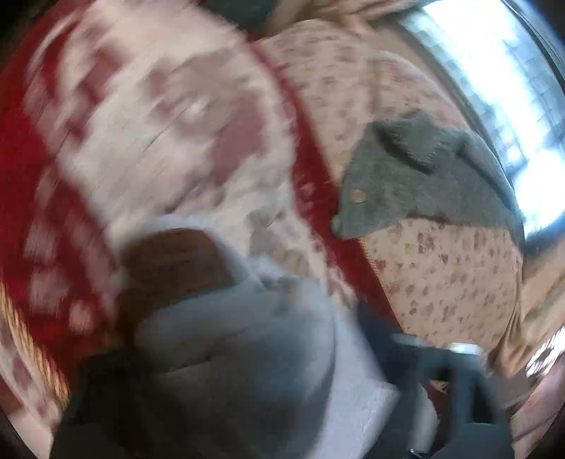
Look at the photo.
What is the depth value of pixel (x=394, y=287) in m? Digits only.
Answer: 0.460
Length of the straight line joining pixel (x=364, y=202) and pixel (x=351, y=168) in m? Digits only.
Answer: 0.074
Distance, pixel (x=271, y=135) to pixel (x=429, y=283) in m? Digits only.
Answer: 0.522
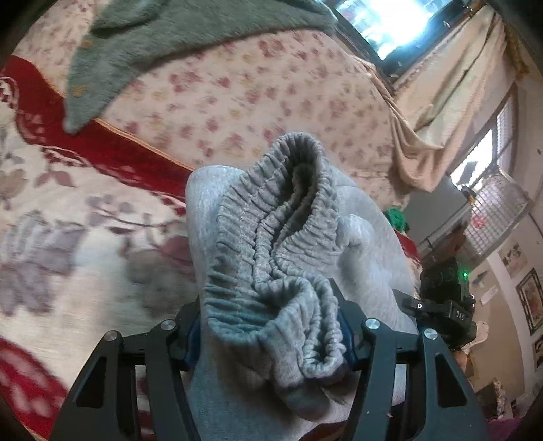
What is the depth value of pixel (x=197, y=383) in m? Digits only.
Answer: 0.067
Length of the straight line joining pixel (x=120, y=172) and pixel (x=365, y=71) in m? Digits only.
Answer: 0.795
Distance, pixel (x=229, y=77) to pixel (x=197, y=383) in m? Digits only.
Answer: 0.504
